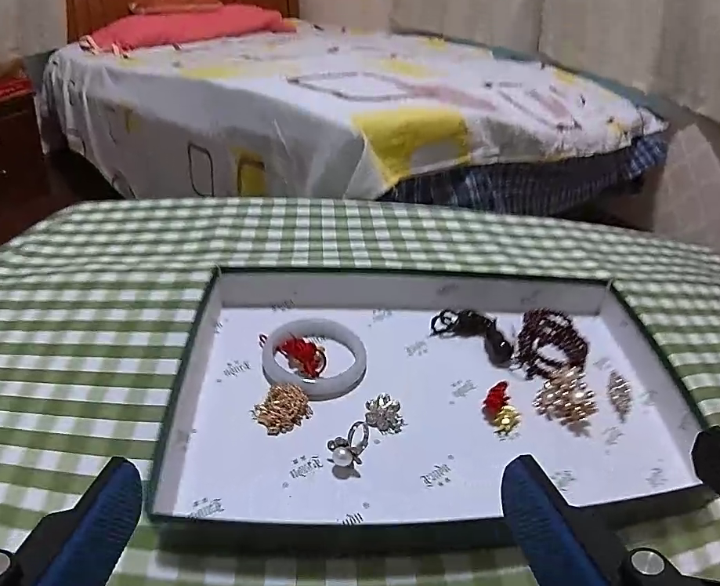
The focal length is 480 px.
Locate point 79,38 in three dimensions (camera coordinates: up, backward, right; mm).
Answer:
(1283, -1833, -1327)

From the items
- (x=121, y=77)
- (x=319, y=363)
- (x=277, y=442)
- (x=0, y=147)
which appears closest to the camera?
(x=277, y=442)

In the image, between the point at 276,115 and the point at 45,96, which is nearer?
the point at 276,115

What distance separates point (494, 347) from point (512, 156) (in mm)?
606

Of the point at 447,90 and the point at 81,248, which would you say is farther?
the point at 447,90

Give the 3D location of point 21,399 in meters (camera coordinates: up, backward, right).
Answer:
(-0.070, -0.268, -0.233)

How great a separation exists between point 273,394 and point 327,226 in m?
0.289

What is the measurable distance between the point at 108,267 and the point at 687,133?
6.020 feet

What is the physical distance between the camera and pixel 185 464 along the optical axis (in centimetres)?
24.5

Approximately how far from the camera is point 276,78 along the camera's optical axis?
0.835 metres

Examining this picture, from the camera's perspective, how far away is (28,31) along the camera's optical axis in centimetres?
160.4

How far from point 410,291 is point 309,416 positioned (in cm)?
13.8

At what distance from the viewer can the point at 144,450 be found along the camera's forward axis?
0.251 meters

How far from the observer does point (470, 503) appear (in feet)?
0.791

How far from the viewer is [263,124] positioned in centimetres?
71.1

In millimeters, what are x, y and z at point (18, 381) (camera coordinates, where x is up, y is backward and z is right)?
(-60, -282, -247)

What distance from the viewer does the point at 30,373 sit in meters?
0.290

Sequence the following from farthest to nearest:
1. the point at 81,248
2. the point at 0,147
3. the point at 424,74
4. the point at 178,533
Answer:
the point at 0,147
the point at 424,74
the point at 81,248
the point at 178,533

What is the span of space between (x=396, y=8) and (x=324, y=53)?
1098 millimetres

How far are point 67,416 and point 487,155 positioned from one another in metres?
0.711

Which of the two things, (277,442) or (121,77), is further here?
(121,77)

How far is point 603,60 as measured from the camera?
1.471 meters

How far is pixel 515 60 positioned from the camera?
5.679ft
